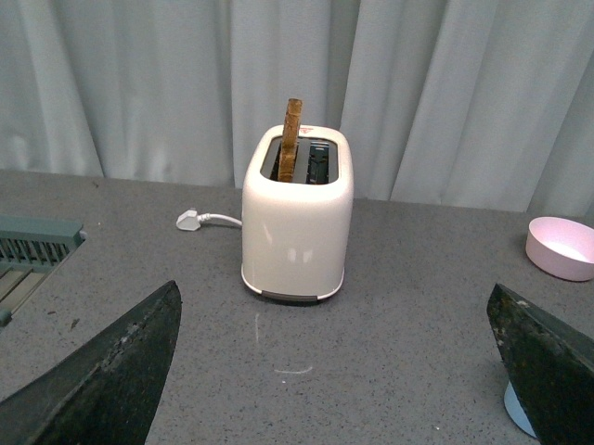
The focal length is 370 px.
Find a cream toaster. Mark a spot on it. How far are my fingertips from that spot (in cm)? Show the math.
Where the fingertips would meet: pixel (334, 295), depth ≈ 10.2 cm
Cream toaster: pixel (297, 233), depth ≈ 41.4 cm
Forward = object depth - fingertip depth = 41.4 - 10.2 = 31.2 cm
Right of the fingertips ≈ -0.9 cm
Down from the fingertips ≈ -1.3 cm
Distance = √(forward² + right² + down²) = √(31.2² + (-0.9)² + (-1.3)²) = 31.2 cm
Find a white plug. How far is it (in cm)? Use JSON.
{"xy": [190, 222], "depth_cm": 60.0}
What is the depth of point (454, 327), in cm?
46.3
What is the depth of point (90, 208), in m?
0.652
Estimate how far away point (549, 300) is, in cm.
51.3
